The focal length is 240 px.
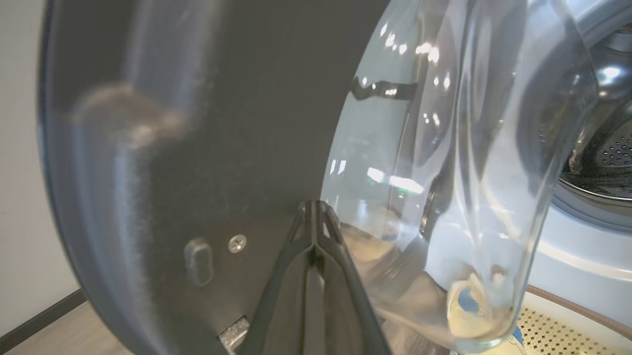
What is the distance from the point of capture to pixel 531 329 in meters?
0.464

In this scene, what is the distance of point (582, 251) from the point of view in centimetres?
37.4

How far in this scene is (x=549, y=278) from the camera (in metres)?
0.420

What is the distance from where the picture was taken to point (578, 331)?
404 mm

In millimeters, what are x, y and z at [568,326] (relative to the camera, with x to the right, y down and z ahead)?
(468, 286, 415)

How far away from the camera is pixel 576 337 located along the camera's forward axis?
1.339 feet

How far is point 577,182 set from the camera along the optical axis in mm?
363

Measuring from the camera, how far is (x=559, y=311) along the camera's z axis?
0.422 meters

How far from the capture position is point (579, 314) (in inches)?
15.73

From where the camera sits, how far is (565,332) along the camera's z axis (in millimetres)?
422
